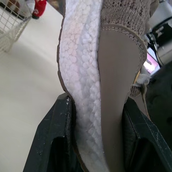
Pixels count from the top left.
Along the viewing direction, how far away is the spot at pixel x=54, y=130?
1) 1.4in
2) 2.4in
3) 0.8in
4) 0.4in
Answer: 2) 2.4in
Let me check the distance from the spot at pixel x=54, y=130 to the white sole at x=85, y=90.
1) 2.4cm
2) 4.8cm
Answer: 1) 2.4cm
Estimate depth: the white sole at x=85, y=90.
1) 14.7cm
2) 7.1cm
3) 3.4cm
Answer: 2) 7.1cm
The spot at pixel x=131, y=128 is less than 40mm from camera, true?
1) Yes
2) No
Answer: 2) No
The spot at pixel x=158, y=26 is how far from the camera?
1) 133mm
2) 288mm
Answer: 2) 288mm
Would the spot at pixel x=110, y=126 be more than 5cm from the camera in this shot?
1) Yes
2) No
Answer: 1) Yes
